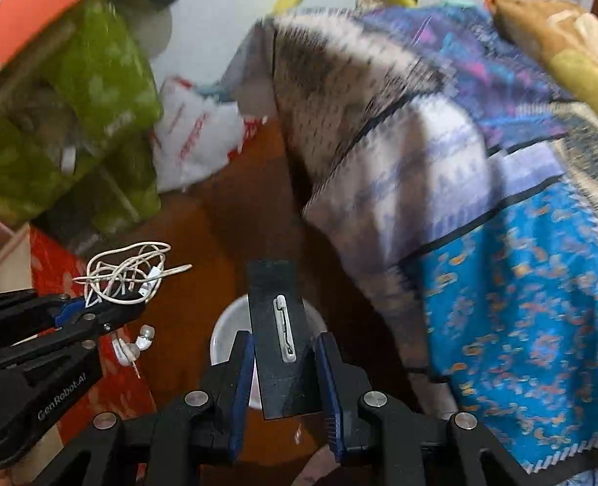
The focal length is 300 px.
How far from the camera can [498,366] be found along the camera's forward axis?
0.631ft

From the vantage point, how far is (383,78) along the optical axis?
0.220 meters

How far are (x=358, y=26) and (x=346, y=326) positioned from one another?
55.4cm

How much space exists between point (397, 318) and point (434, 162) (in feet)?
0.520

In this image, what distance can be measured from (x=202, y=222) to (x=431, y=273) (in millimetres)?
654

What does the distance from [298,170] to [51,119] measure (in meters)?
0.501

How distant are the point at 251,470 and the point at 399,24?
31.21 inches

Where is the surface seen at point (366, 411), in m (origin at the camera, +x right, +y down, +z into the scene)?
(0.019, 0.044, 0.069)

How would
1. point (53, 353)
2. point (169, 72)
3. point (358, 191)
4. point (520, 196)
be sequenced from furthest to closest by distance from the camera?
point (169, 72) > point (358, 191) > point (520, 196) > point (53, 353)

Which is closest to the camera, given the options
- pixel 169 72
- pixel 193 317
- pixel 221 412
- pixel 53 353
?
pixel 221 412

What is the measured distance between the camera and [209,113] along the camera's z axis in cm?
70.2

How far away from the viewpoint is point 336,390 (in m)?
0.080

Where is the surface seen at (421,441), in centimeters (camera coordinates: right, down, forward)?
(3.2, 4.9, 5.9)

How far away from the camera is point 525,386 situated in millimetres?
180

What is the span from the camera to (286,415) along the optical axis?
10.7 cm

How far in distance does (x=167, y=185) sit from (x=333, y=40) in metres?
0.675

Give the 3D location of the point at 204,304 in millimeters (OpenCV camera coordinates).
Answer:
(-221, 141, 668)

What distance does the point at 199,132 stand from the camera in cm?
71.9

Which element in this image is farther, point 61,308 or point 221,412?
point 61,308

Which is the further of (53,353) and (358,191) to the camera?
(358,191)

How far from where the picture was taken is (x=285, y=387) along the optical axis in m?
0.112

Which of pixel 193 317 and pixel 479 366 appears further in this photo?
pixel 193 317

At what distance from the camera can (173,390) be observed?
22.79 inches
